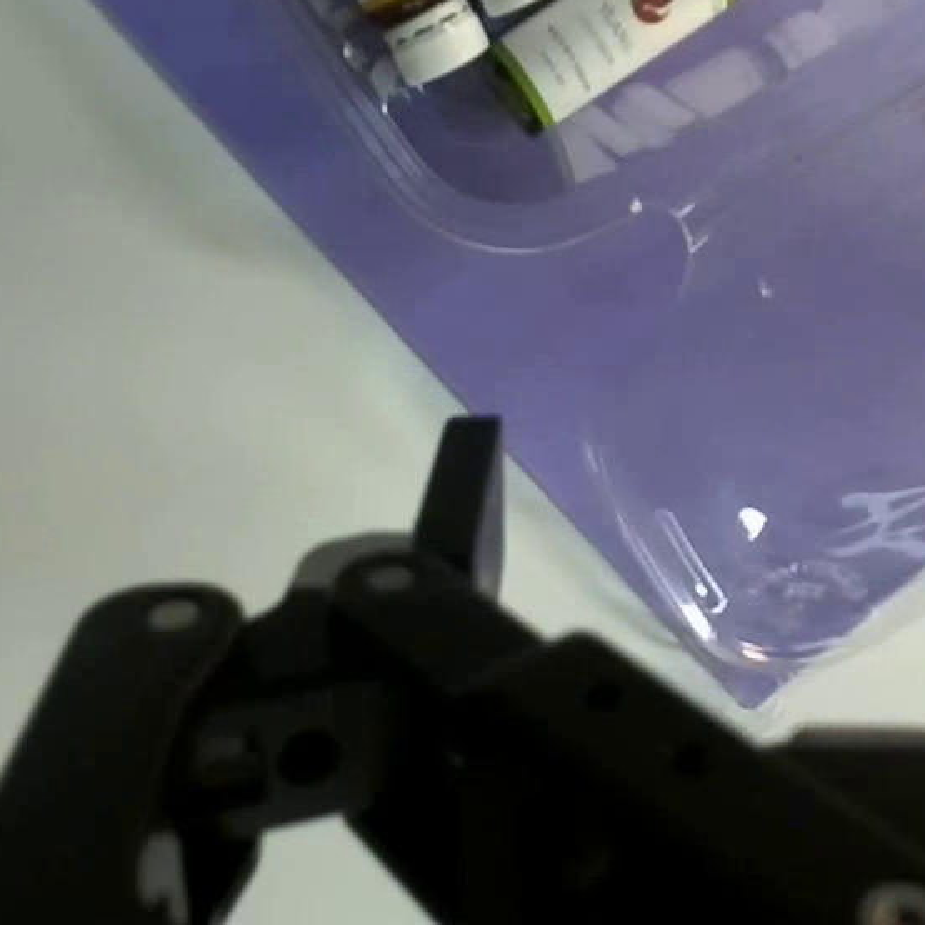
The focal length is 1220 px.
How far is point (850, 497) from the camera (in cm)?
35.6
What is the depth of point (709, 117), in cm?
31.7
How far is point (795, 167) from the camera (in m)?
0.326
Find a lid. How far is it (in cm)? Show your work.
Location: (442, 39)
Opposite edges: (395, 62), (478, 20)
Size in the image = √((478 - 395)² + (62 - 20)²) = 93 px
Physical size ≈ 2.1 cm
Depth = focal length · physical size / size in the image = 1220 · 2.1 / 93 = 27.5 cm
